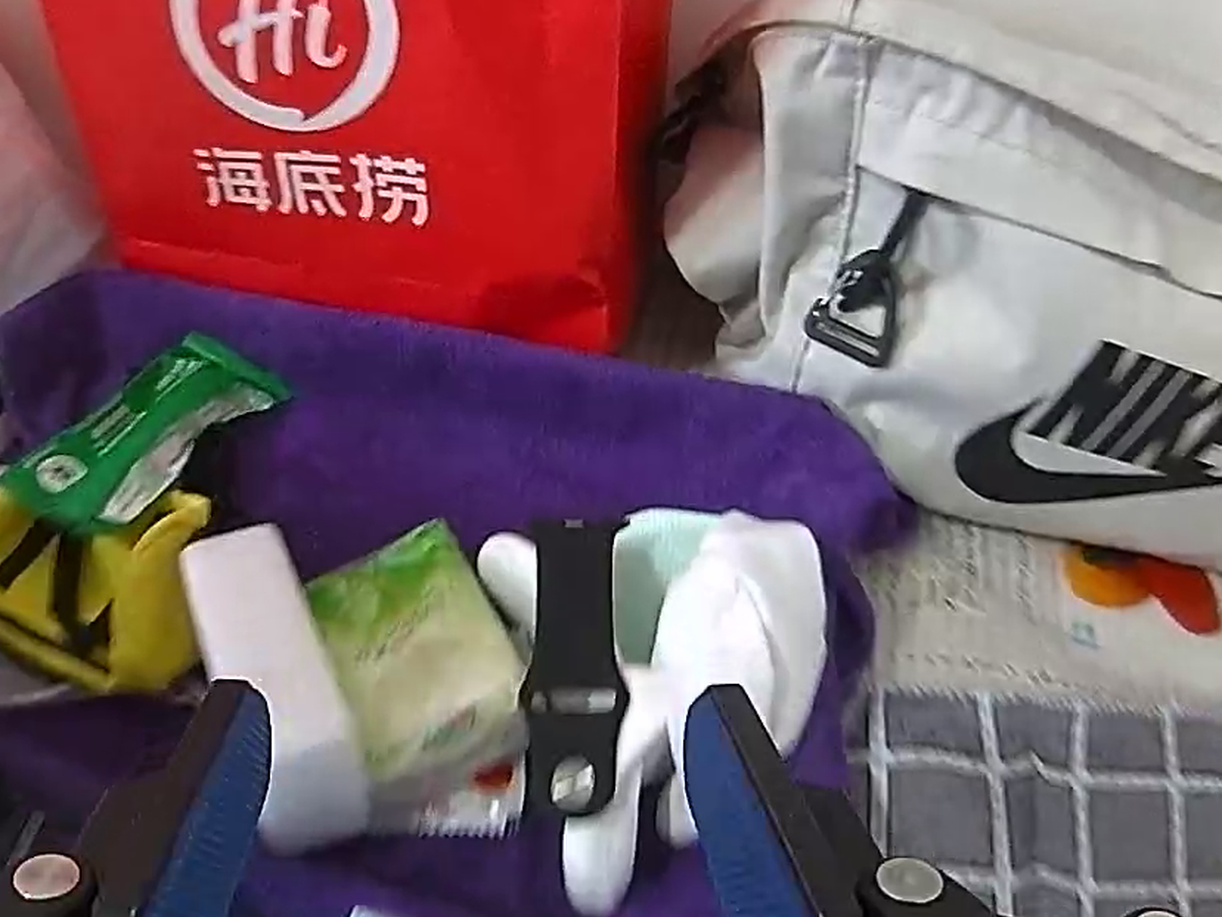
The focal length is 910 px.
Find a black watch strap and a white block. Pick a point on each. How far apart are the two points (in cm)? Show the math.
Black watch strap: at (568, 648), depth: about 23.8 cm
White block: at (267, 657), depth: about 22.5 cm
Gap in the image plane: about 7.8 cm
Depth gap = 23.8 - 22.5 = 1.3 cm
Total distance = sqrt(gap in the image plane^2 + depth gap^2) = sqrt(7.8^2 + 1.3^2) = 7.9 cm
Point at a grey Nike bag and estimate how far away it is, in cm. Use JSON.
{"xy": [1095, 307], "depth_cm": 24.5}
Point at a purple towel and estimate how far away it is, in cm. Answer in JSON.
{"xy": [459, 408], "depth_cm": 34.8}
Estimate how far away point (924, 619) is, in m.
0.29
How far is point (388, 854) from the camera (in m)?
0.24
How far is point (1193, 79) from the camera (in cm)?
29.0
